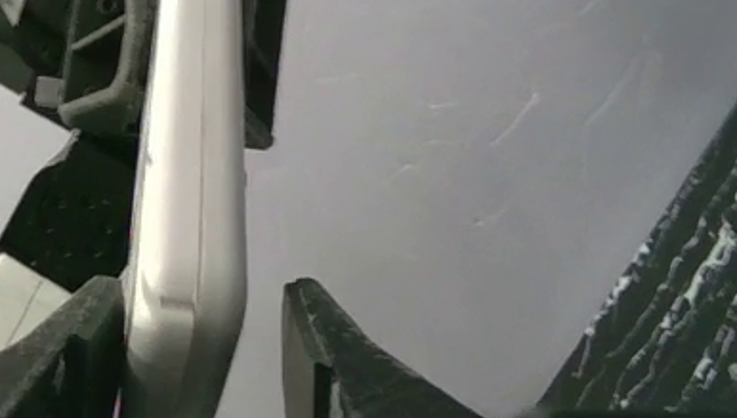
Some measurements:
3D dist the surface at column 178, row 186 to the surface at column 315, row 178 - 614 millimetres.
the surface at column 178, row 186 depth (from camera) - 125 millimetres.
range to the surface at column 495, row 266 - 772 millimetres.
